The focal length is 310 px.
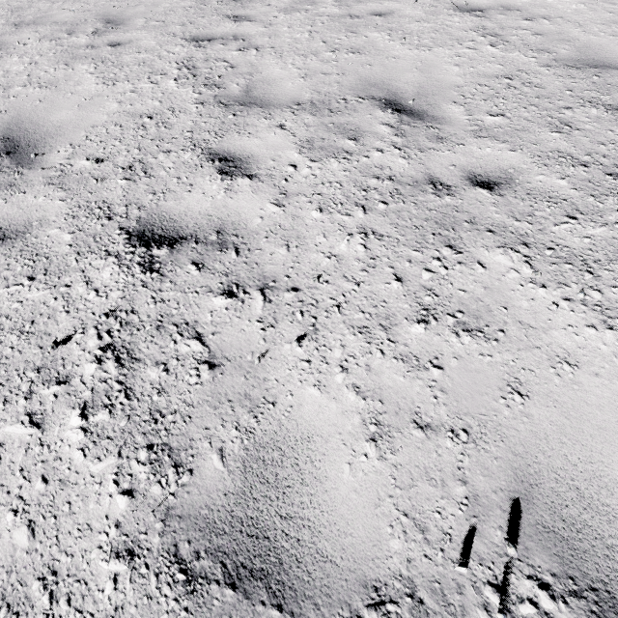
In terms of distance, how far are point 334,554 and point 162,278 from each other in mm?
1973

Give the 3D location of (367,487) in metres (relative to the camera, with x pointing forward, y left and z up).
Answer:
(1.54, -0.29, -0.89)

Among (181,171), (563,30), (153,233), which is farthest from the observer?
(563,30)

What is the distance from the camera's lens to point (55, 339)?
1.99m

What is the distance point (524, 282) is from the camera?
2096mm

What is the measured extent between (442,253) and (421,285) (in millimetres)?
342

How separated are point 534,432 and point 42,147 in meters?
4.93

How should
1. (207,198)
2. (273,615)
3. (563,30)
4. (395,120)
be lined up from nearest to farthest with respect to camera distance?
(273,615) < (207,198) < (395,120) < (563,30)

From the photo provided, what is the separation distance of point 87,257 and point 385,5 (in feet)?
19.9

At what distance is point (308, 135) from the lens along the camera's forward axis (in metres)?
3.14

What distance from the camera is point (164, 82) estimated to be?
3.95 m

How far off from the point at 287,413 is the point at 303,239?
4.27ft

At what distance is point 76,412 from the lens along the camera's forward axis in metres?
1.78

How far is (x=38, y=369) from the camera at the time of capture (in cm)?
193

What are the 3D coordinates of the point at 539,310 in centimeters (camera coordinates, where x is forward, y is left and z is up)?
(198, -148, -1)

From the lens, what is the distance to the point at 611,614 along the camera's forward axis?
4.18 feet

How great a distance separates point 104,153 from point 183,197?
4.05 ft

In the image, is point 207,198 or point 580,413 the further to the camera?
point 207,198

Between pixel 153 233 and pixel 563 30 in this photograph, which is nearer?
pixel 153 233

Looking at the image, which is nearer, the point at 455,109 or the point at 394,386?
the point at 394,386

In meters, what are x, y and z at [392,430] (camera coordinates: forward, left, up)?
(1.67, -0.45, -0.65)

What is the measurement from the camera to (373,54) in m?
4.05

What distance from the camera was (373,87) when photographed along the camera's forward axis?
3.59 meters
